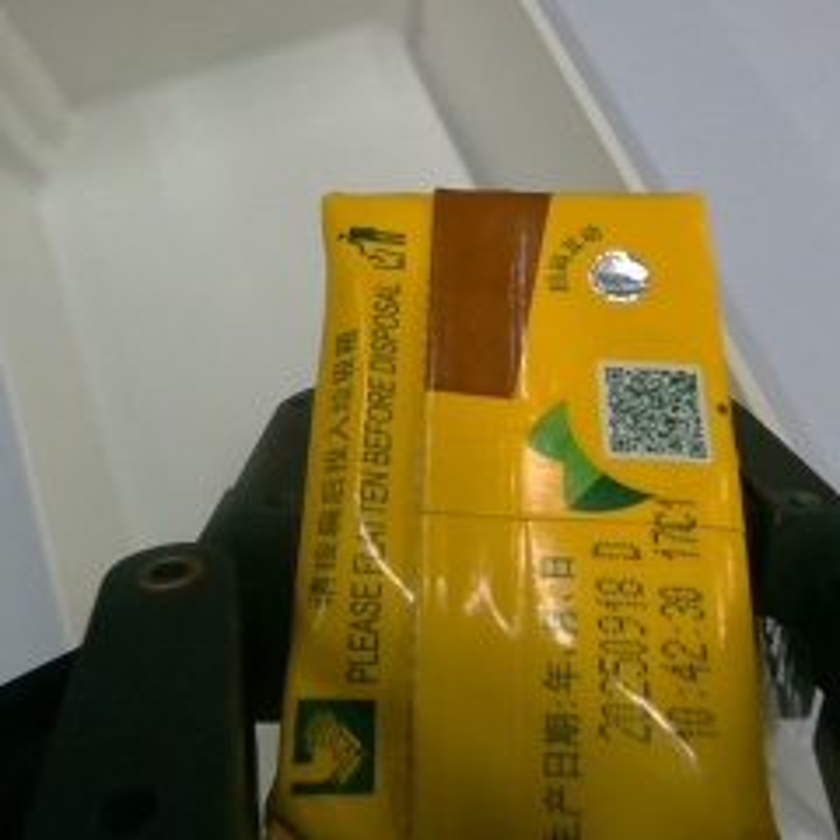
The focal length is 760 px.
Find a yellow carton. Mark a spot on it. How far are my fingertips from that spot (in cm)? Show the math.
Where the fingertips would meet: pixel (520, 477), depth: about 11.2 cm
Yellow carton: pixel (519, 677), depth: about 7.1 cm
Forward = object depth - fingertip depth = 7.1 - 11.2 = -4.1 cm
Right of the fingertips: about -0.3 cm
Down from the fingertips: about 1.6 cm
Total distance = sqrt(forward^2 + right^2 + down^2) = sqrt((-4.1)^2 + (-0.3)^2 + 1.6^2) = 4.4 cm
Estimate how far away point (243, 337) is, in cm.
28.9
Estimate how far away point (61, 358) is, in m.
0.276
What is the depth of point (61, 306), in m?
0.289
